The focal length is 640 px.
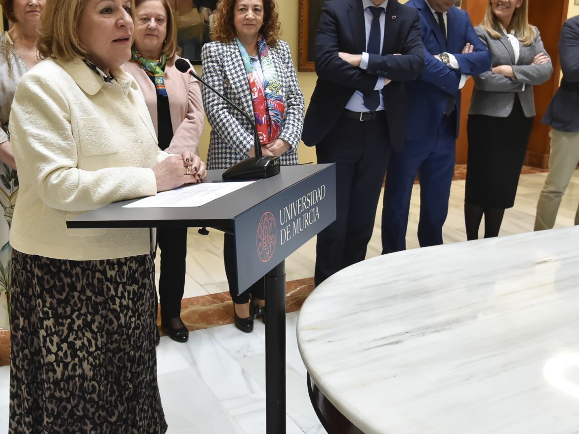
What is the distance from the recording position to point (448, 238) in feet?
15.5

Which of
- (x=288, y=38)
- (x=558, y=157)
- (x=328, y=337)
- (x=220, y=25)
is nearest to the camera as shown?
(x=328, y=337)

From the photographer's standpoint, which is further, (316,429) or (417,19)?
(417,19)

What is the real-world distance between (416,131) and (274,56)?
897 millimetres

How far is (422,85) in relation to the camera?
339 centimetres

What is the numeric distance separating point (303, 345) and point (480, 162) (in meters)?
3.04

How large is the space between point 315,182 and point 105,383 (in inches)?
29.9

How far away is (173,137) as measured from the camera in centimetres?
266

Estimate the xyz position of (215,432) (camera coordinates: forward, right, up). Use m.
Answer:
(2.21, -0.26, -0.76)

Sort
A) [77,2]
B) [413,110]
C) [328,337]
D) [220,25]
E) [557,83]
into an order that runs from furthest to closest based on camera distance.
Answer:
1. [557,83]
2. [413,110]
3. [220,25]
4. [77,2]
5. [328,337]

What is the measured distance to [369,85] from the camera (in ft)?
10.0

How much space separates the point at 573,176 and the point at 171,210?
6.72 metres

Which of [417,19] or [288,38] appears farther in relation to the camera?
[288,38]

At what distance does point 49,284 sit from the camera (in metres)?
1.53

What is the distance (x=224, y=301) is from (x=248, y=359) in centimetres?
70

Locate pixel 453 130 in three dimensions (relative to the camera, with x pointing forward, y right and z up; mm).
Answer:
(3596, 887, 473)

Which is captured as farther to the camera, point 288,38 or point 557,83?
point 557,83

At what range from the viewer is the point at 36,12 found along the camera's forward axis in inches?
94.9

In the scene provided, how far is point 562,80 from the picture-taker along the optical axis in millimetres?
4038

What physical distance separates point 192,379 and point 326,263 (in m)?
1.03

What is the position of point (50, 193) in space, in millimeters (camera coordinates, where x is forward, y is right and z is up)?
(1325, -516, 51)

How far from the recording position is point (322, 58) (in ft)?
10.1

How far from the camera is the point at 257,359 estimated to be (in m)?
2.76
